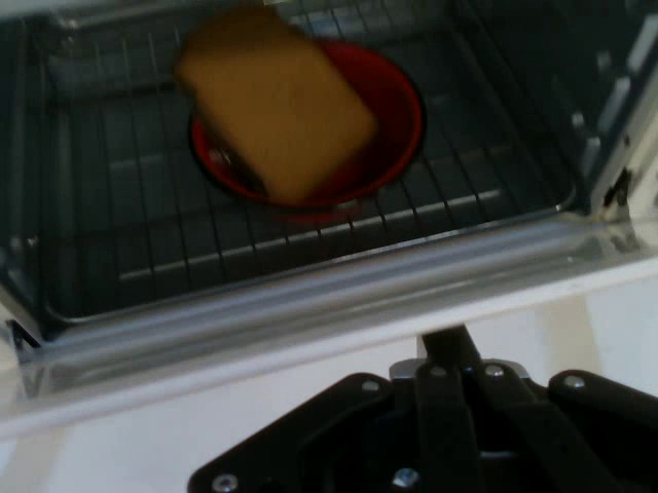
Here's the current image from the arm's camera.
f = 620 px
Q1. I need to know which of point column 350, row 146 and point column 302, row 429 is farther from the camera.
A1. point column 350, row 146

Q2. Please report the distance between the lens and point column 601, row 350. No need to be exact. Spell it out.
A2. forty-four centimetres

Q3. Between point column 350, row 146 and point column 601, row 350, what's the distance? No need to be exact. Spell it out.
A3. twenty-three centimetres

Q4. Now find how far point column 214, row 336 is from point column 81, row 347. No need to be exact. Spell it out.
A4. seven centimetres

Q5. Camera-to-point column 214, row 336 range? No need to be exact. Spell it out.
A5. thirty-five centimetres

